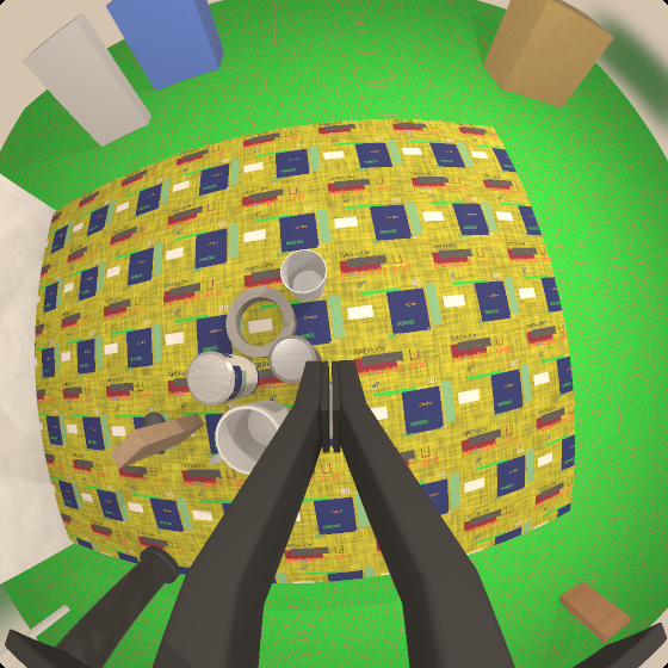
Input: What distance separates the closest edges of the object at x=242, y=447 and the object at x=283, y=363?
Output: 0.04 m.
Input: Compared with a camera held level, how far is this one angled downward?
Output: 83 deg.
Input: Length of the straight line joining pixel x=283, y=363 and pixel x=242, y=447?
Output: 0.16 m.
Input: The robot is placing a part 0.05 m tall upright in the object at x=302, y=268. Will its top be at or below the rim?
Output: Yep.
